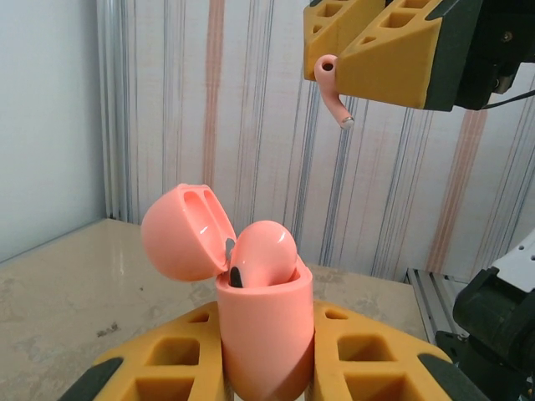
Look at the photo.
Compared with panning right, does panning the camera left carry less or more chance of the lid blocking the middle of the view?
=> more
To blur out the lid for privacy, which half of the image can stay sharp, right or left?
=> right
